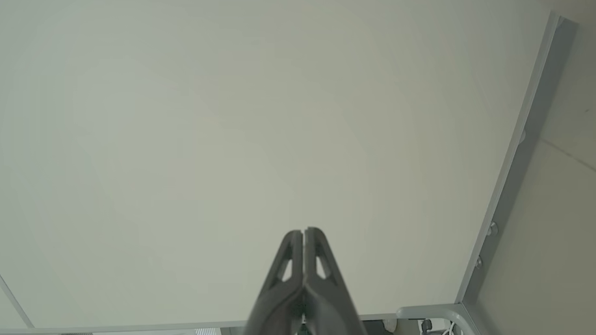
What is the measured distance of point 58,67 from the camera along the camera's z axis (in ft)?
1.831

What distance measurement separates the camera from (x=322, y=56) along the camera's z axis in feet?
1.928

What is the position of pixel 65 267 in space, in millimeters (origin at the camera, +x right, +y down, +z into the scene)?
(-545, 233, 718)

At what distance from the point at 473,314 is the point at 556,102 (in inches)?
22.55

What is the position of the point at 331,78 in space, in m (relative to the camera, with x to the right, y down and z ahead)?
(0.062, -0.159, 0.603)

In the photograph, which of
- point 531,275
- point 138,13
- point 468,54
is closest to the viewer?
point 138,13

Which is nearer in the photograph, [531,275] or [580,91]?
[580,91]

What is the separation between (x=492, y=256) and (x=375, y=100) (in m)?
0.563

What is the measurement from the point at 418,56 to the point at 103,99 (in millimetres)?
568

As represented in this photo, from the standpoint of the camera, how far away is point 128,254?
71.9cm

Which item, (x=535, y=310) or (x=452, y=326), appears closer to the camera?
(x=535, y=310)

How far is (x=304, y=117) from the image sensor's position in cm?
62.6

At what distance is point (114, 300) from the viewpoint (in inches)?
30.38

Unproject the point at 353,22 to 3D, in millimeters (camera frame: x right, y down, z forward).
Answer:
(94, -243, 570)

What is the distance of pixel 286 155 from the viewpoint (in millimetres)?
655

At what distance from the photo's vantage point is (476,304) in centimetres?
87.8

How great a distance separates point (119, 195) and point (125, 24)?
32.3 cm

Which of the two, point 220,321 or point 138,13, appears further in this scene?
point 220,321

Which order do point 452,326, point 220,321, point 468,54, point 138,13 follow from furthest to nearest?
1. point 452,326
2. point 220,321
3. point 468,54
4. point 138,13

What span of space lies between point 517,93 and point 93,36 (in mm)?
768

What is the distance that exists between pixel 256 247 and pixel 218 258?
0.320 feet

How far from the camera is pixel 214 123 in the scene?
0.620 meters

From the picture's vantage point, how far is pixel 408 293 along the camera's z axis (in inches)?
32.61
